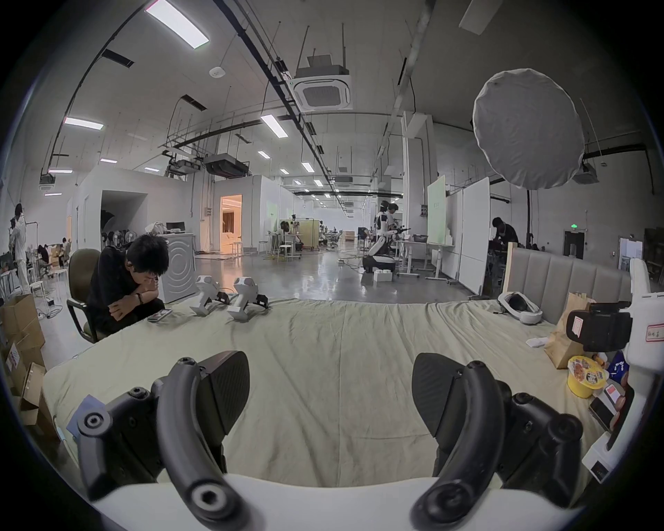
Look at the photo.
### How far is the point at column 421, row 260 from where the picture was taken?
approximately 200.4 in

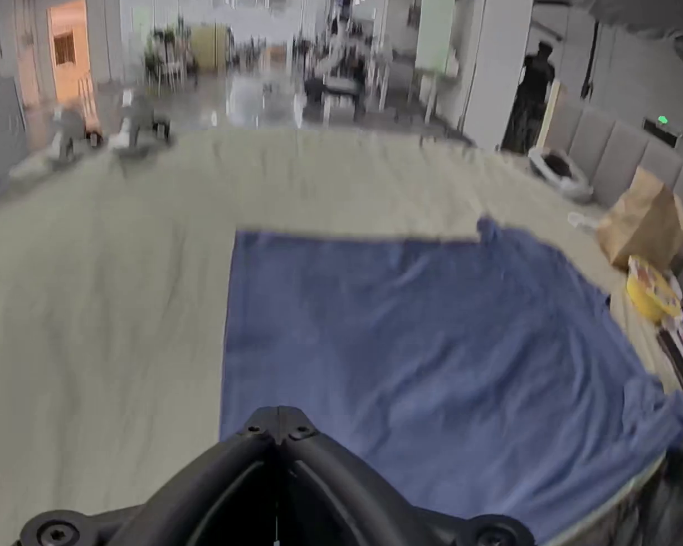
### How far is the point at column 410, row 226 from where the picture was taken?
approximately 20.3 in

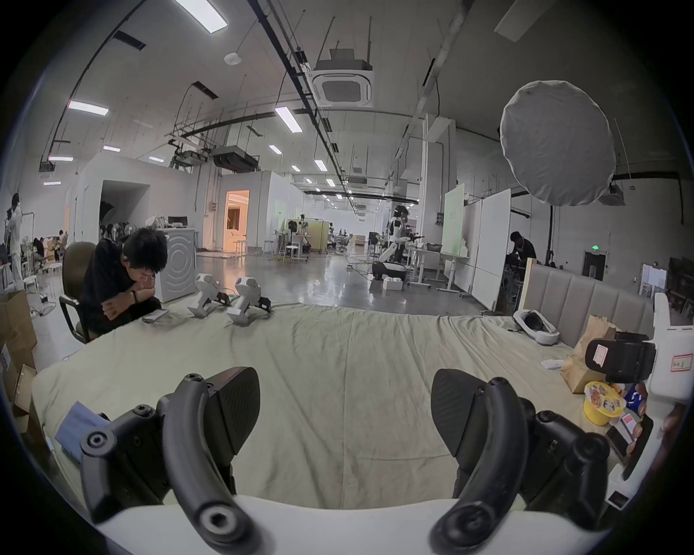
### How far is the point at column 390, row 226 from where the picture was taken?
approximately 153.2 in

